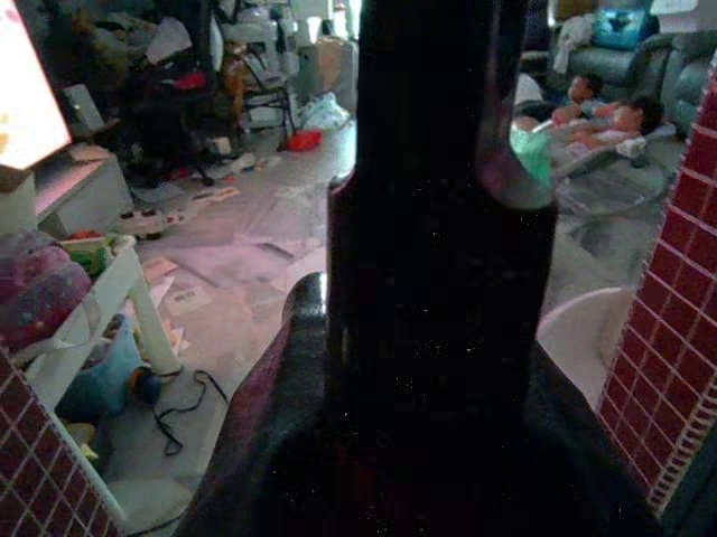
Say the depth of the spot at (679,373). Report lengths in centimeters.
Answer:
Around 60.2 cm.
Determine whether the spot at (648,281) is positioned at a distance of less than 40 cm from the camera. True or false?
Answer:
False.
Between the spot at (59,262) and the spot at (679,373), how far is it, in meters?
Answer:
Around 0.994 m.
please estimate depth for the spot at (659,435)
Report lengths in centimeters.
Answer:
Around 65.5 cm.
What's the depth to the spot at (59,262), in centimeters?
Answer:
Around 82.3 cm.
